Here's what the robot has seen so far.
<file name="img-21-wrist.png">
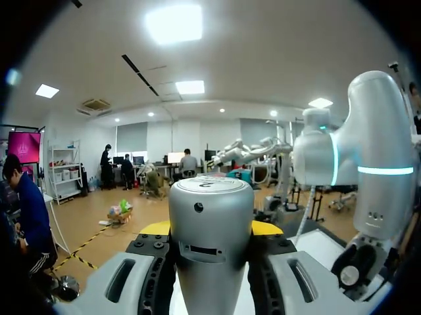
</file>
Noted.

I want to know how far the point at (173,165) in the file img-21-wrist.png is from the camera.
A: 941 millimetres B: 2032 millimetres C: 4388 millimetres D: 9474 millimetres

C

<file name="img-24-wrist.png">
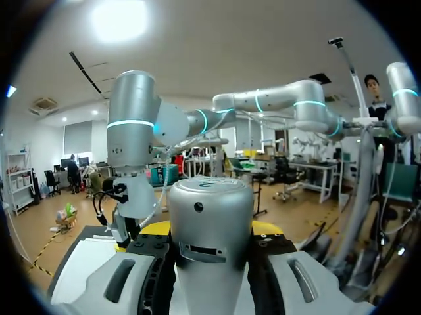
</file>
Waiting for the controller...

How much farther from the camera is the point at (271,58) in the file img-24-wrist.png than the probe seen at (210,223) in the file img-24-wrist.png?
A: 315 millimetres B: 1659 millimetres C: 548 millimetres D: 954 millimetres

B

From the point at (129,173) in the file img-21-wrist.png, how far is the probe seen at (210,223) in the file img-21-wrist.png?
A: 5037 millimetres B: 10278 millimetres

A

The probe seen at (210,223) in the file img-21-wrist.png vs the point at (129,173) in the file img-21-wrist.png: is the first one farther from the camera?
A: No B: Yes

A

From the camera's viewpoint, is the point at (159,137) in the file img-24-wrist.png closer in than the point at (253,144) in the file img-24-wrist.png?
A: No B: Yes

B

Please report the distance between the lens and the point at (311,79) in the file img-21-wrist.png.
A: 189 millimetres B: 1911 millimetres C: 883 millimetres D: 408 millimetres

B

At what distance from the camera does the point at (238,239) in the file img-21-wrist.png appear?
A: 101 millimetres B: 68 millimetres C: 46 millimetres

B

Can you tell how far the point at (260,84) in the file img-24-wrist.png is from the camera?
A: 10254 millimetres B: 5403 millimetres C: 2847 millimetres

C

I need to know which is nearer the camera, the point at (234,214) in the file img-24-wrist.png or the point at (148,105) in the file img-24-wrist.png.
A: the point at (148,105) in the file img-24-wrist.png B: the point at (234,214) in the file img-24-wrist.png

B

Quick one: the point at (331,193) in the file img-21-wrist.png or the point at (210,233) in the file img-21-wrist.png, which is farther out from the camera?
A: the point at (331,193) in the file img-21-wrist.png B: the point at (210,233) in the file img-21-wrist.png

A

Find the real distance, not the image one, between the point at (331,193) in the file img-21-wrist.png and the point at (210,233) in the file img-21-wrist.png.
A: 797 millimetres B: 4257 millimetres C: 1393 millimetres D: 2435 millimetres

B

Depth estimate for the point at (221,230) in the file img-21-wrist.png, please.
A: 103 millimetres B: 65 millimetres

B

